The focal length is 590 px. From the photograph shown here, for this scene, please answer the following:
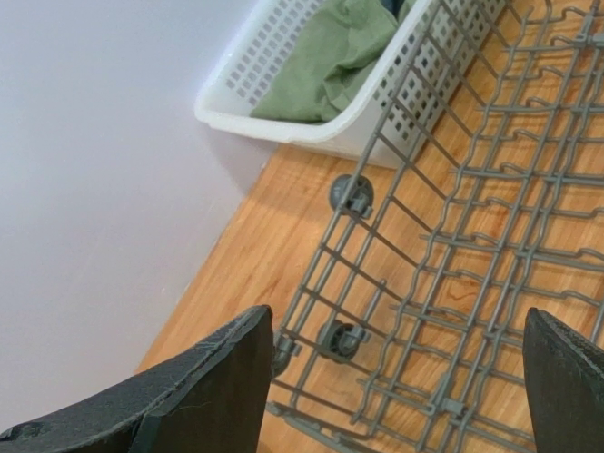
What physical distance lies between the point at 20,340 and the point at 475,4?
1.652 ft

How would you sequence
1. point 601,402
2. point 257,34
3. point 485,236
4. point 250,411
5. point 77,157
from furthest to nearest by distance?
1. point 257,34
2. point 77,157
3. point 485,236
4. point 250,411
5. point 601,402

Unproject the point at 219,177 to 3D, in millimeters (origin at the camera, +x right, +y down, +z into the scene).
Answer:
(-85, -52, 663)

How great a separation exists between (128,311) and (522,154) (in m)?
0.428

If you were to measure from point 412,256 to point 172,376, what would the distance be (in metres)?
0.370

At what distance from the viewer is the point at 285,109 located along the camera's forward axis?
59.1 cm

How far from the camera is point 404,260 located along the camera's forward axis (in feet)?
1.506

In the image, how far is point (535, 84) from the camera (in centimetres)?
45.0

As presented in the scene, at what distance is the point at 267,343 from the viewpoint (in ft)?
0.471

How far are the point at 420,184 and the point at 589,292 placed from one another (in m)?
0.187

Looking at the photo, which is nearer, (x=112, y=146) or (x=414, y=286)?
(x=414, y=286)

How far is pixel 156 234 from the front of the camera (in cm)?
64.0

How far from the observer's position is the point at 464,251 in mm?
419

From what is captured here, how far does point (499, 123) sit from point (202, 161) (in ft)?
1.064

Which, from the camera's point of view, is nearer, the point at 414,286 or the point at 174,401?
the point at 174,401

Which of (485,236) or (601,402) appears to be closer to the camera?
(601,402)

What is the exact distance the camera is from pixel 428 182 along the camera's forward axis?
1.431ft

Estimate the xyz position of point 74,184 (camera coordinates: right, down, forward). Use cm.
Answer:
(-20.6, -3.8, 58.8)

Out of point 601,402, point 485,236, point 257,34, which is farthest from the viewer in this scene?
point 257,34

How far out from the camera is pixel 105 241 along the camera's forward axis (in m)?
0.615

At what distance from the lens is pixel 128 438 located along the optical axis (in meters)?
0.076

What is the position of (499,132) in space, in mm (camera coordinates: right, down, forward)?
(152, -72, 440)

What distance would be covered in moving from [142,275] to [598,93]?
18.43 inches
